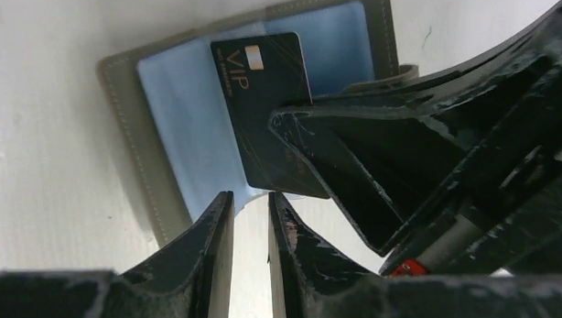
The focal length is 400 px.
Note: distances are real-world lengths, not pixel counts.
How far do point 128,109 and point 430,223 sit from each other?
0.456 feet

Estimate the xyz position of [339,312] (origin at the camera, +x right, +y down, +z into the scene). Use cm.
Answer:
(0.6, 1.6, 4.3)

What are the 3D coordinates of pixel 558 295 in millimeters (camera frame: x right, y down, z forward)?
(22, 11, 34)

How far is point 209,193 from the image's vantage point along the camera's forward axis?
0.703 ft

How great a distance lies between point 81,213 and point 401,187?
0.481ft

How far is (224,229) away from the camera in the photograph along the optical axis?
4.20 inches

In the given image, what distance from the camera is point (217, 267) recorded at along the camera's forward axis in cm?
8.7

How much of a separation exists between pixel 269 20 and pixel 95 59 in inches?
3.40

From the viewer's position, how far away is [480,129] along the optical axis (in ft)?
0.378

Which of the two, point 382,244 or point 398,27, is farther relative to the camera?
point 398,27

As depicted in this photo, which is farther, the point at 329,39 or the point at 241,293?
the point at 241,293

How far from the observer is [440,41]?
28.9 centimetres

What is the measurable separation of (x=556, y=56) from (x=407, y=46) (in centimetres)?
18.9

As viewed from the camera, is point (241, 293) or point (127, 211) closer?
point (127, 211)

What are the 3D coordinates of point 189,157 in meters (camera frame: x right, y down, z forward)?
(-0.048, -0.001, 0.200)

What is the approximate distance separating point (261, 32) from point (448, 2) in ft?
0.547

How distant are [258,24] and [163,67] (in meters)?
0.052

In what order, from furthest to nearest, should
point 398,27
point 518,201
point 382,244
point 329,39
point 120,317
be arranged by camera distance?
point 398,27 > point 329,39 > point 382,244 > point 518,201 > point 120,317

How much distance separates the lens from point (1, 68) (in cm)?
15.5

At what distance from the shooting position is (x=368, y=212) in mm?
167

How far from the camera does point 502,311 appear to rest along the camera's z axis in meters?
0.032

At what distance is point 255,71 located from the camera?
19.0 centimetres

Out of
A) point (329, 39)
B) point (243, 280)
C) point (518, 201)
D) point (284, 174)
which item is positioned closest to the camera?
point (518, 201)
